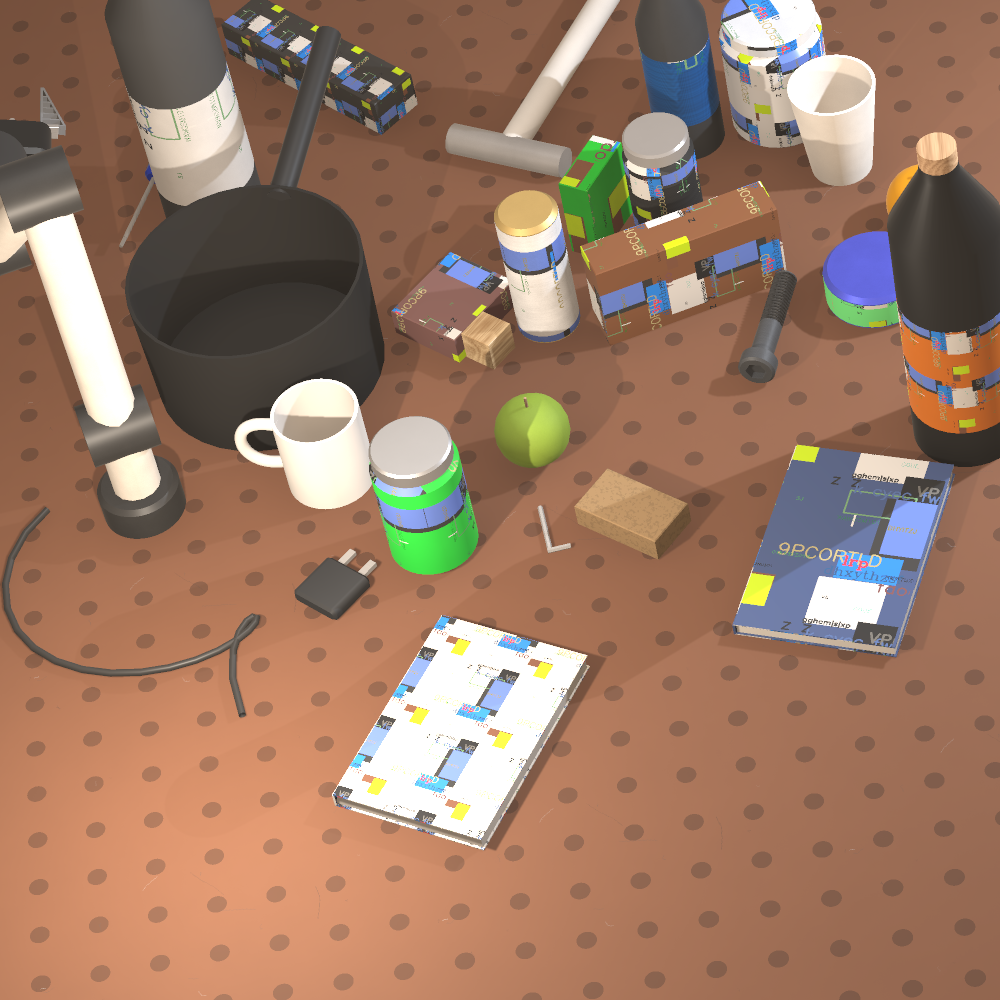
Query: camera to the plug at x=334, y=586 distance pls
Result: 3.34 meters
Query: camera to the point at x=447, y=71 distance pls
Result: 3.74 meters
Query: camera to the jar at x=422, y=495 distance pls
Result: 3.27 meters
Query: camera to the pot at x=257, y=291 distance pls
Result: 3.59 meters
Query: camera to the point at x=463, y=677 distance pls
Result: 3.25 meters
Query: camera to the point at x=629, y=399 distance pls
Result: 3.44 meters
Query: What is the distance between the camera and the point at x=503, y=301?
Result: 3.51 meters
